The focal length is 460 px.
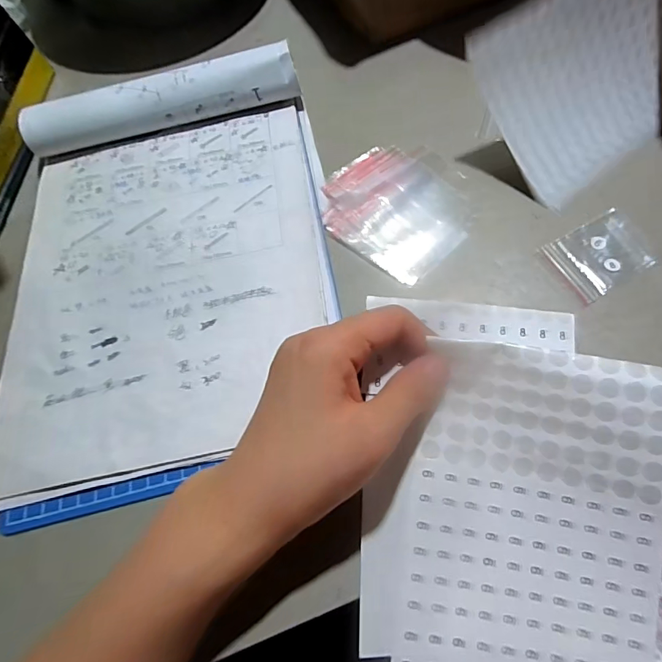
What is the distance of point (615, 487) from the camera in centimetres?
22.2

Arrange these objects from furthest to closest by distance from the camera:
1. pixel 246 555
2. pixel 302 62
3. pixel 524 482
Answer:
pixel 302 62 → pixel 524 482 → pixel 246 555

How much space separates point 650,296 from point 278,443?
24.2 cm

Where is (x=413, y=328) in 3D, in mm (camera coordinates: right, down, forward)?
(44, -2, 237)

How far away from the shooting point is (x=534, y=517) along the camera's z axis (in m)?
0.24

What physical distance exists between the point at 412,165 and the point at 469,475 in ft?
0.72

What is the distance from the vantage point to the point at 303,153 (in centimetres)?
35.3

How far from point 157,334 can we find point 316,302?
0.10 metres

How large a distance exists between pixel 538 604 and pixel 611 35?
1.179 ft

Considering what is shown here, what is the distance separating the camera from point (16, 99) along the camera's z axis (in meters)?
0.41

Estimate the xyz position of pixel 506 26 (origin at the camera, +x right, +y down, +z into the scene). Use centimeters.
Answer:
(11.4, -19.9, 26.8)

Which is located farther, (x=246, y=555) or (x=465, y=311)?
(x=465, y=311)

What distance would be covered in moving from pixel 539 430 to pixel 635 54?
28.1 centimetres

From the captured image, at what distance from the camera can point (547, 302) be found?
0.917 ft

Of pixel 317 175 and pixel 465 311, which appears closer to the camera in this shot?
pixel 465 311

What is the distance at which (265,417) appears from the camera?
0.23m

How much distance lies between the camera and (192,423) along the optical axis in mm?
292

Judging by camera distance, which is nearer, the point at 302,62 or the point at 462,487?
the point at 462,487

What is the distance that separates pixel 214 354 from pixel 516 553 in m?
0.21

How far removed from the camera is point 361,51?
398 mm

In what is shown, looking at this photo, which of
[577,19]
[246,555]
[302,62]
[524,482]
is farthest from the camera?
[302,62]

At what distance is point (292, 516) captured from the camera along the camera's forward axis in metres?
0.20

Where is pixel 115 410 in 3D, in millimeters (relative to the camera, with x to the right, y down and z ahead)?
(-128, 46, 302)
